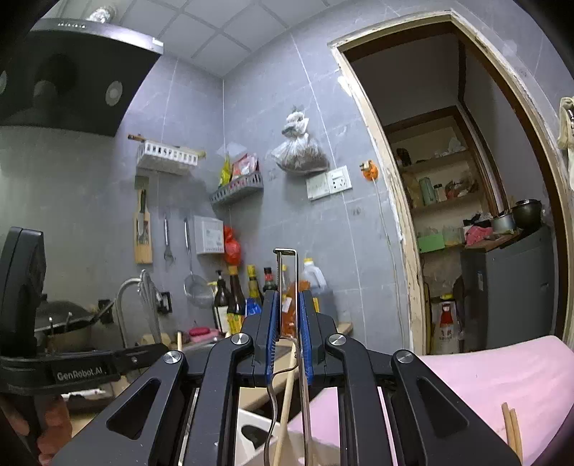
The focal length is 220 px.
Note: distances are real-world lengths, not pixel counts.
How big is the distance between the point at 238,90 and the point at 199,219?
86.6 cm

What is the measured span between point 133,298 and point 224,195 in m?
0.579

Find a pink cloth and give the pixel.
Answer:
[502, 376]

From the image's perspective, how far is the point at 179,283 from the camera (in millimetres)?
788

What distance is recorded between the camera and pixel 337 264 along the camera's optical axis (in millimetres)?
749

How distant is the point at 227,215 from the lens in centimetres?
106.9

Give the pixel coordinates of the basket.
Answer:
[250, 430]

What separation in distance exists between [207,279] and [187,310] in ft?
0.554

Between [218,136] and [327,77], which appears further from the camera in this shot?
[218,136]

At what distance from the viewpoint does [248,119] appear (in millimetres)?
1036

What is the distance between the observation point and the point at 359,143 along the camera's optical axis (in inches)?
27.78

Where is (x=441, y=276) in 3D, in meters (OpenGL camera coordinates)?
(1.332, -0.314, -1.511)

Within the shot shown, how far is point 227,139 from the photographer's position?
112.9cm

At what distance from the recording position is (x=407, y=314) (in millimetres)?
603

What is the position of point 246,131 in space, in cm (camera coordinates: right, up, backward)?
(-19.8, 56.3, -103.7)

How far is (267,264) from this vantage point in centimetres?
92.8

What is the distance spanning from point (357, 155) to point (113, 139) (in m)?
0.958

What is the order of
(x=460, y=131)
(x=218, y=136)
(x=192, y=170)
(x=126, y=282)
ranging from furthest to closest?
(x=460, y=131) → (x=218, y=136) → (x=192, y=170) → (x=126, y=282)

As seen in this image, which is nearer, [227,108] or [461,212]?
[227,108]
